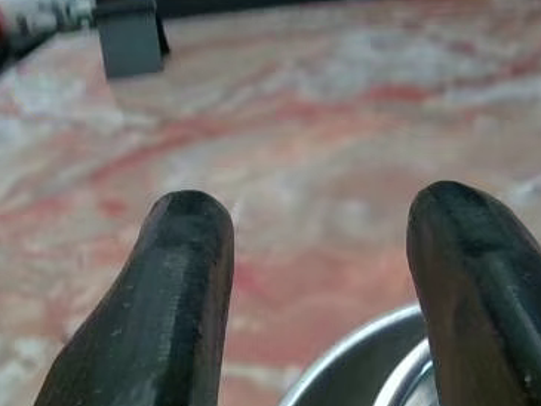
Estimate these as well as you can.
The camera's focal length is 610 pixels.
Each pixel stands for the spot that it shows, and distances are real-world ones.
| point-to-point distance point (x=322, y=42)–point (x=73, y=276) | 425 millimeters. |
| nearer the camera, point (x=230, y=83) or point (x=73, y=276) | Point (x=73, y=276). |
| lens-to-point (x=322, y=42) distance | 666 millimeters. |
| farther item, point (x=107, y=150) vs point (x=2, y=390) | Point (x=107, y=150). |
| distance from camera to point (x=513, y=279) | 71 millimeters. |
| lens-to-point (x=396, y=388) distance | 181 millimeters. |
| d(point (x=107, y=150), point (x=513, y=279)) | 454 millimeters. |
